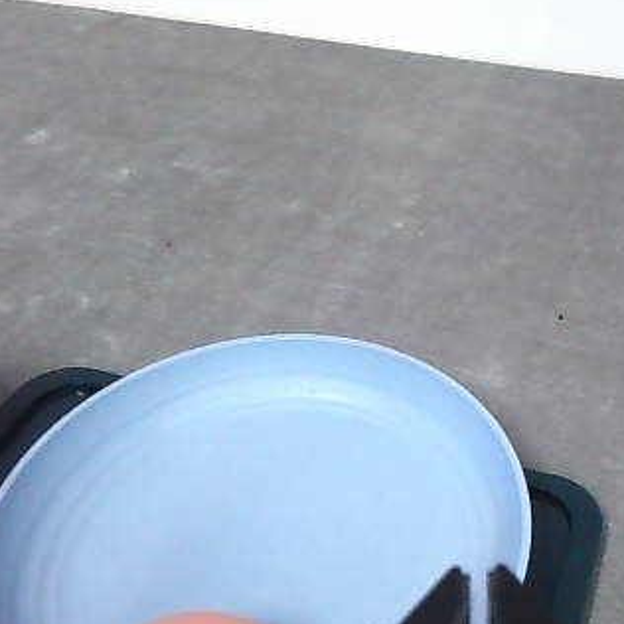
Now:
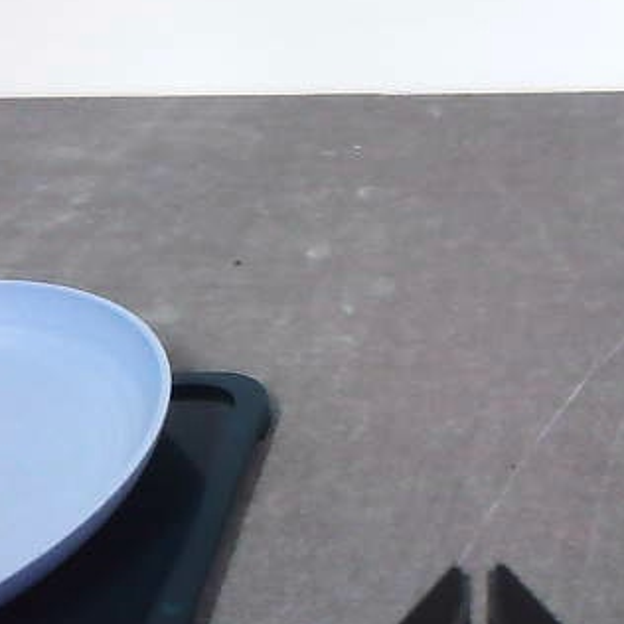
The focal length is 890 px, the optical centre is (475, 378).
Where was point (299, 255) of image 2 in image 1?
[621, 318]
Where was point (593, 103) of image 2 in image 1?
out of view
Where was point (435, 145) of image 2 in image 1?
out of view
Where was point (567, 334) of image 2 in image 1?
out of view
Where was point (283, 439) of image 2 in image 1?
[612, 567]
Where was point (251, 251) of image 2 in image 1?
[574, 303]
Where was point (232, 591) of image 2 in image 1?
out of view
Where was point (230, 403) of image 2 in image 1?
[567, 521]
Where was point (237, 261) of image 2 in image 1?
[562, 315]
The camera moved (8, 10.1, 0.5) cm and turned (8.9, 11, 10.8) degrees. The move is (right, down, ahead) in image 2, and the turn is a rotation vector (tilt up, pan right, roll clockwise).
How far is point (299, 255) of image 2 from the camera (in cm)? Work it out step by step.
In image 1: (621, 318)
Lens distortion: small
Without the rotation = (621, 318) rotated by (-8.9, -11, -10.8) degrees = (449, 446)
Parallax in y = 446 − 255 = 191 px
Pixels from centre = 446 − 378 = 68 px
Depth = (focal length × move down − pixels from centre × move ahead) / parallax = (890 × 10.1 − 68 × 0.5) / 191 = (8989 − 34) / 191 = 8955 / 191 = 46.9 cm
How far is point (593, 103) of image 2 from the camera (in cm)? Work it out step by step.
In image 1: out of view, so can't triangulate
Estimated depth ≈ 68.8 cm
